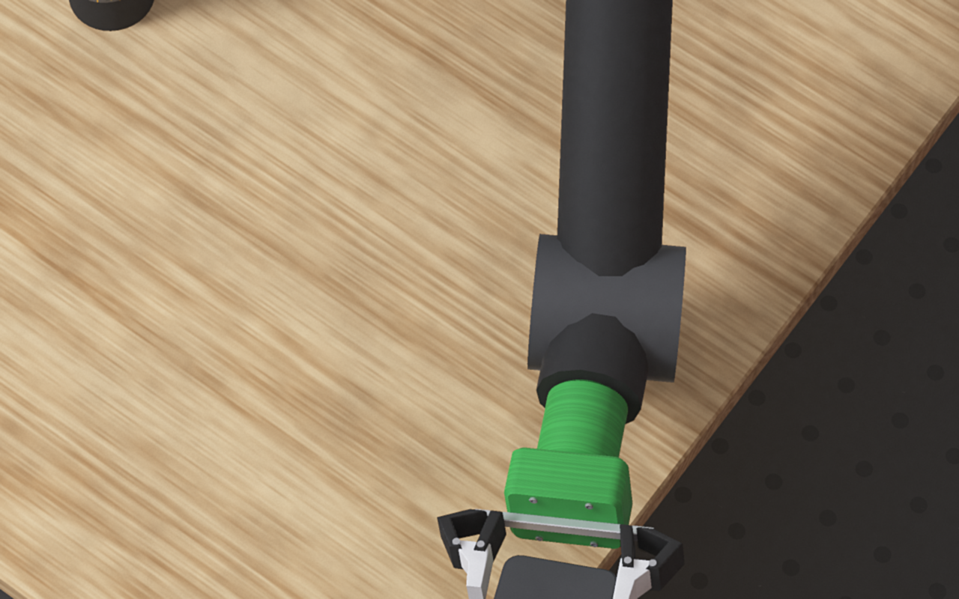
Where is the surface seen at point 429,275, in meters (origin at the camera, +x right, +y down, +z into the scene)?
(-0.033, -0.016, 2.279)

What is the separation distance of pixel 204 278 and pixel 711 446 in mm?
738

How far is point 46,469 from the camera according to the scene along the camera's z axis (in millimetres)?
2222

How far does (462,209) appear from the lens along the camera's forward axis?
229.9cm

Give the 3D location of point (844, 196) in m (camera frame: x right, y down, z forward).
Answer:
(0.244, -0.069, 2.303)

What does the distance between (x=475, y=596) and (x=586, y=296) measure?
0.205 metres

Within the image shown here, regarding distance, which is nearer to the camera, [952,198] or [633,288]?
[633,288]

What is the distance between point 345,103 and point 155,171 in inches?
5.38

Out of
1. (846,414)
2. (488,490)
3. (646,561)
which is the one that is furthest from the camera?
(846,414)

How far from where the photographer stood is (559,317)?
2.132 m

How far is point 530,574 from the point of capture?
2.060 m

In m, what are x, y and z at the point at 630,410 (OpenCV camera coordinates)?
(0.094, 0.069, 2.135)

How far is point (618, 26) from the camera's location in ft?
6.903

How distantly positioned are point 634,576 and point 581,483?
0.066 meters

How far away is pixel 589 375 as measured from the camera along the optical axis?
211.1cm

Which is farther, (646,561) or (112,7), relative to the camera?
(112,7)

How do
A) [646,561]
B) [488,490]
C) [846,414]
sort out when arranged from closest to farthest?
1. [646,561]
2. [488,490]
3. [846,414]

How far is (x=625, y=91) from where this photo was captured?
211.2 cm

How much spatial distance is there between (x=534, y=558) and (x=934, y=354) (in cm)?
94.3

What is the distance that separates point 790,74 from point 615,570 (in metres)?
0.643

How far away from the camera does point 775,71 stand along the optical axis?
2342 mm

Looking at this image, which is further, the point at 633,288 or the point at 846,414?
the point at 846,414

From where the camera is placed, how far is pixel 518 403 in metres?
2.241
